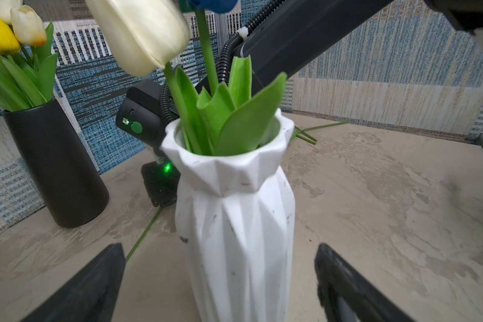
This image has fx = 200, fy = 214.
Viewing the camera frame through a mirror by mistake, on which side of the gripper would the black vase seen at 57,164 seem to be, left or right? -> Right.
If this image were projected onto a thin screen and watched from in front of the screen, would the white vase seen at 233,214 appear to the left or right of the black vase seen at 57,164? -> Right.
